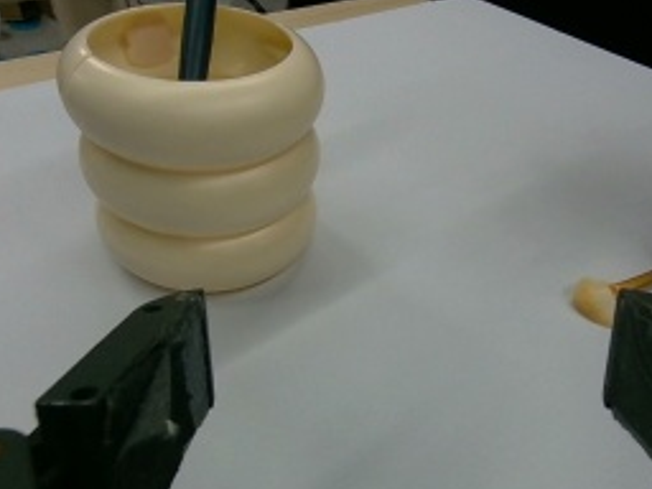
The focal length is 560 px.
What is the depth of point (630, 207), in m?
0.348
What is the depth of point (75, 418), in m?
0.065
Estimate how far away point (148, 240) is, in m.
0.228
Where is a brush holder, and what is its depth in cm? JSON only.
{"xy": [197, 148], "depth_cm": 19.7}
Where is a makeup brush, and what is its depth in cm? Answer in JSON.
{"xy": [199, 3], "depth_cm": 23.1}
